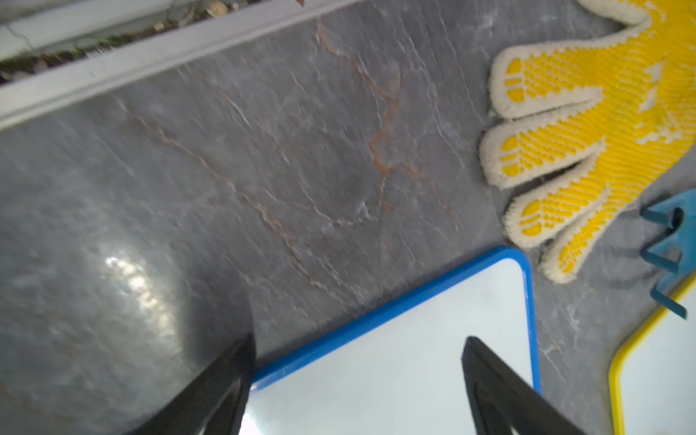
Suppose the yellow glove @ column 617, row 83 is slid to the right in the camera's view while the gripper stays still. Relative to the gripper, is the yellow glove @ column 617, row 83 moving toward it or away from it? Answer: away from it
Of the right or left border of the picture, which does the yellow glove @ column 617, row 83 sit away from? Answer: left
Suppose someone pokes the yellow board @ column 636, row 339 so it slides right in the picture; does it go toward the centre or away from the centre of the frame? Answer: away from the centre
